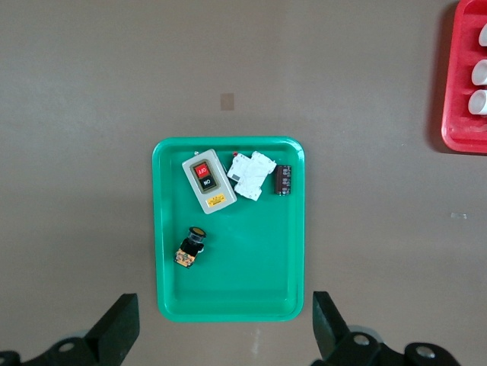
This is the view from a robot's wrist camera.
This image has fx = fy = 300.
[request] Tell me the width of the green tray at [246, 277] in the real world. In centimeters, please.
[reply] About 26.3 cm
[request] Depth estimate for the green tray at [246, 277], please. In centimeters, please.
[reply] About 55.4 cm
